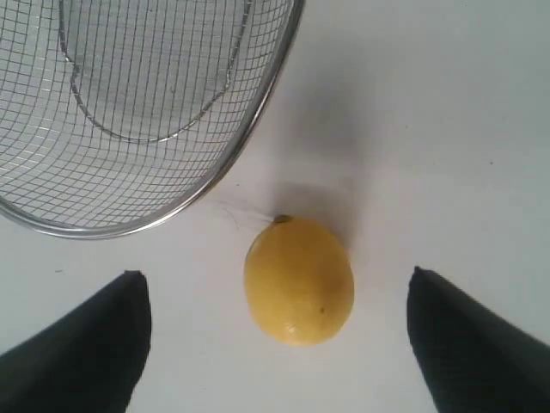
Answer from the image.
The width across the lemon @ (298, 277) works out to 0.056 m.
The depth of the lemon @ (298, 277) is 0.206 m.
